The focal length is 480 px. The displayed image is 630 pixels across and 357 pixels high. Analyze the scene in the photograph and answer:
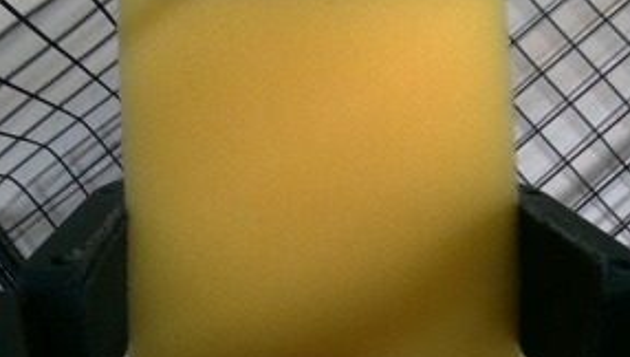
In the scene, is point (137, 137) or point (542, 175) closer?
point (137, 137)

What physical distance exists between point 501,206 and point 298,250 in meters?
0.04

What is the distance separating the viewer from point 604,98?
0.16m

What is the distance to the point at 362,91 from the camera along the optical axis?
0.258 ft

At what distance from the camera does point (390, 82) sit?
7.9cm

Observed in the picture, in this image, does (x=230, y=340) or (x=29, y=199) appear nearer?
(x=230, y=340)

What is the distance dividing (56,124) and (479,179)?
123mm

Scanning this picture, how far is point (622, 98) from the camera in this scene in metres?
0.15

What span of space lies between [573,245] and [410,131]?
29 millimetres

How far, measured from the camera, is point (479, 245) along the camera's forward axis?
0.08 metres

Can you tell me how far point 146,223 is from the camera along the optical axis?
77 millimetres

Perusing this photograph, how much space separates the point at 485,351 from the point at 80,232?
0.227ft

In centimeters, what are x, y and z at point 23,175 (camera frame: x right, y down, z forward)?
(-8.9, -0.1, 13.9)

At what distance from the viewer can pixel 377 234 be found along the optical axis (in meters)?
0.08

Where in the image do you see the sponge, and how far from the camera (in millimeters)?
[316, 208], 78 millimeters

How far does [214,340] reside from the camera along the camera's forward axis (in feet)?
0.25

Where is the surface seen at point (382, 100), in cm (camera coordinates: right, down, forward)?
(1.1, -1.3, 7.9)
